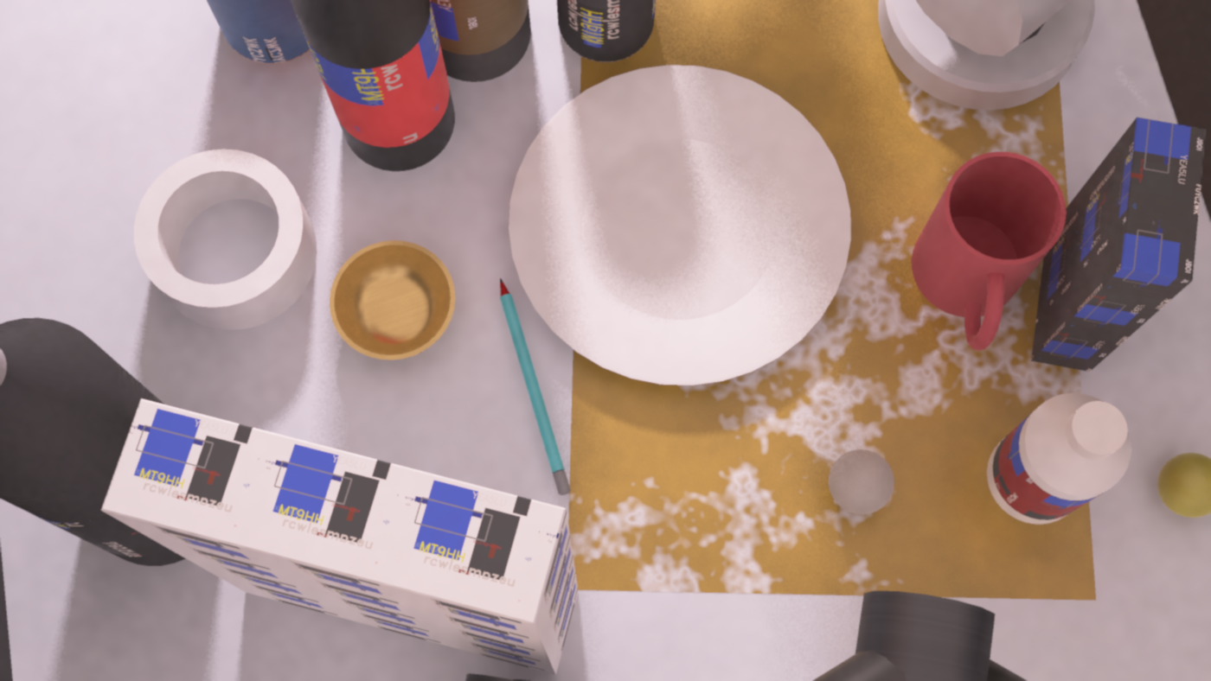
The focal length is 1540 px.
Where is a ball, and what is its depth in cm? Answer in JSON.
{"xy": [861, 481], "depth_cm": 92.4}
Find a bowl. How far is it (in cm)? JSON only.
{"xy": [392, 300], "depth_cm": 99.5}
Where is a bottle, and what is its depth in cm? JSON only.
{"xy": [1060, 458], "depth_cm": 85.8}
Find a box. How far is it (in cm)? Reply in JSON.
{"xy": [1122, 245], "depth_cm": 81.8}
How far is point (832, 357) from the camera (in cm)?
98.7
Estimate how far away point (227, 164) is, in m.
0.974
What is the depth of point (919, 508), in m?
0.959
